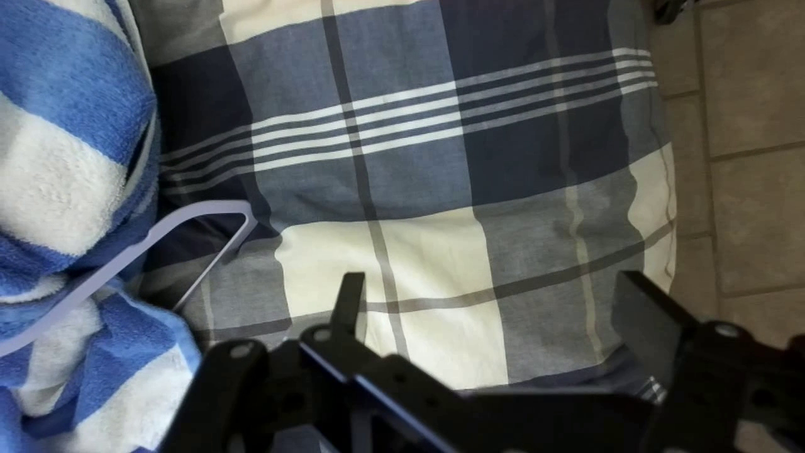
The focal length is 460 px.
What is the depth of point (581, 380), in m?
0.367
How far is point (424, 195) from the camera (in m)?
0.341
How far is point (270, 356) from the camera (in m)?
0.111
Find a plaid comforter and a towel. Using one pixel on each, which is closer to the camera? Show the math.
Plaid comforter: at (431, 133), depth ≈ 33.2 cm
Towel: at (93, 382), depth ≈ 37.1 cm
Comparison: 33.2 < 37.1
Closer: plaid comforter
